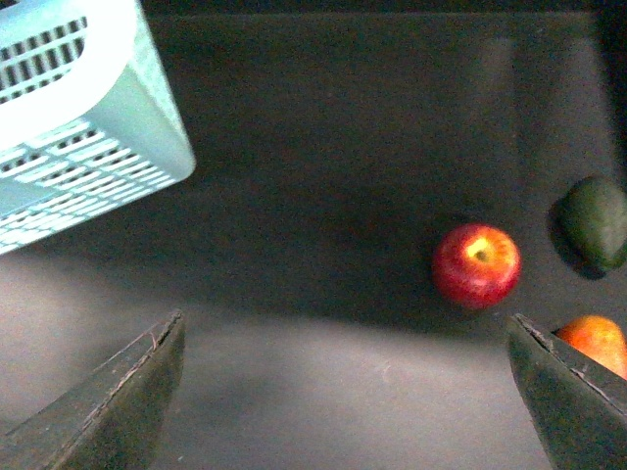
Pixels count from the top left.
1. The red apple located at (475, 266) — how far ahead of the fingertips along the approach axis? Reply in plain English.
The remaining forward travel before the fingers are even with the red apple located at (475, 266) is 23.0 cm.
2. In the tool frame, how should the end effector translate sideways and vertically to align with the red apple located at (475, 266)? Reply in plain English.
The alignment correction needed for the red apple located at (475, 266) in gripper coordinates is 14.4 cm to the right and 13.7 cm down.
